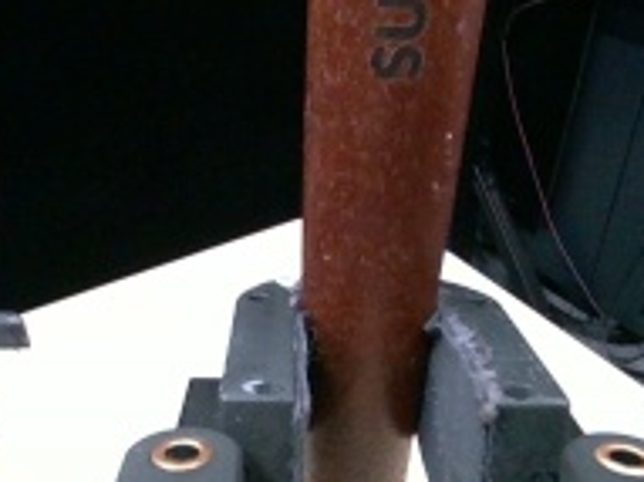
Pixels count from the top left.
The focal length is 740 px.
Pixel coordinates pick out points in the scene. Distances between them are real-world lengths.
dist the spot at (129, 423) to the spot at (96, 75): 69 centimetres.
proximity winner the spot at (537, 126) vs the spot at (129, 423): The spot at (129, 423).
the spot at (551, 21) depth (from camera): 139 centimetres.
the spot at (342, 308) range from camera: 9 centimetres.
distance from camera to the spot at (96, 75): 105 centimetres.
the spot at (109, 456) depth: 47 centimetres.
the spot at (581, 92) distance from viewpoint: 140 centimetres.
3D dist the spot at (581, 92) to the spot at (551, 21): 14 centimetres.
